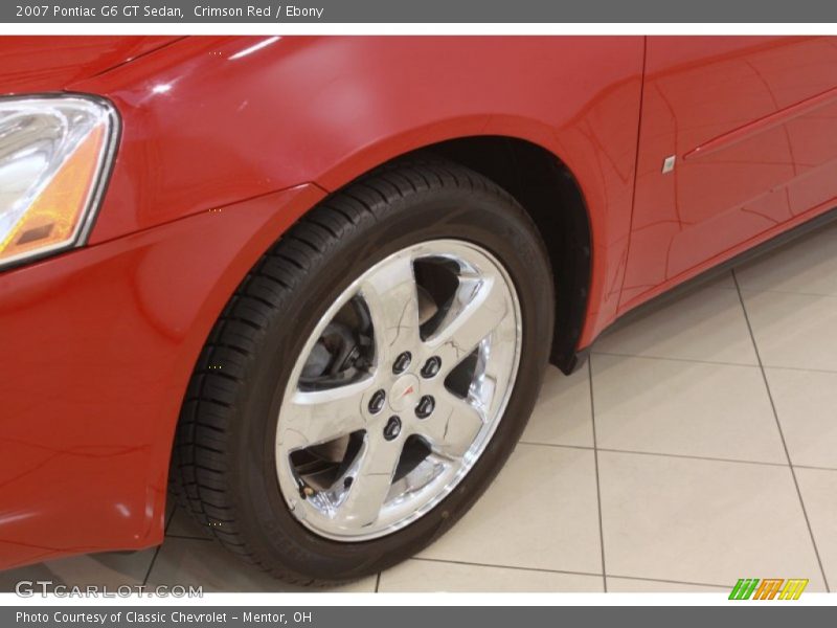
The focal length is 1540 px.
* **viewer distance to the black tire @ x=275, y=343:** 199cm.
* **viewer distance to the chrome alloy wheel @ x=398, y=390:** 222cm.
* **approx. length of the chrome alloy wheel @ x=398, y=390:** 48cm.
